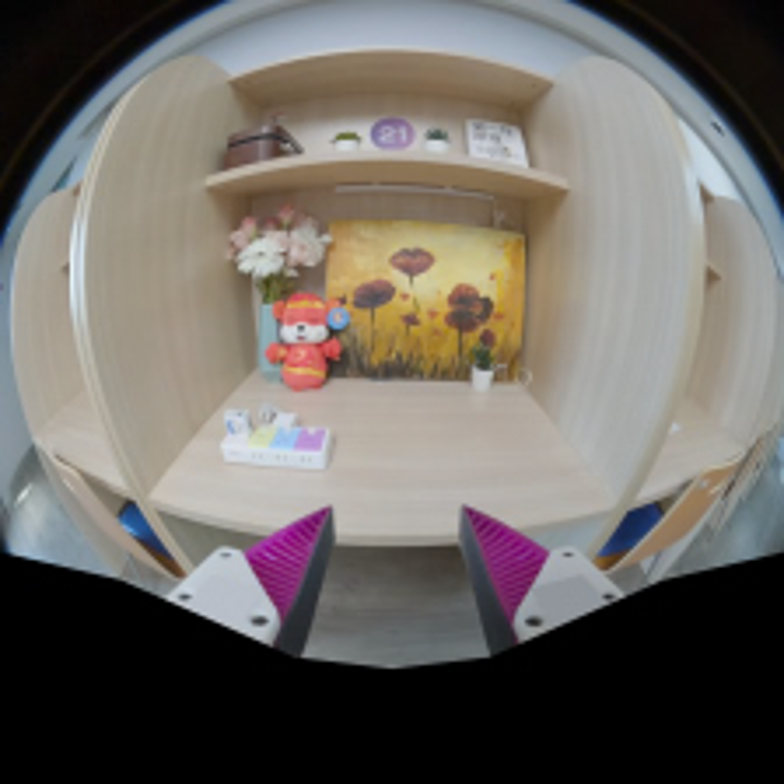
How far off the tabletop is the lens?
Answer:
It's 12.6 inches up.
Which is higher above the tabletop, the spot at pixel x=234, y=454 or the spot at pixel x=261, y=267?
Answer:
The spot at pixel x=261, y=267 is higher.
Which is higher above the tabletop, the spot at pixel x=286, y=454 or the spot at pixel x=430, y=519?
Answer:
It's the spot at pixel x=286, y=454.
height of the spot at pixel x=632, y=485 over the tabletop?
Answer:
Its height is 1.7 inches.
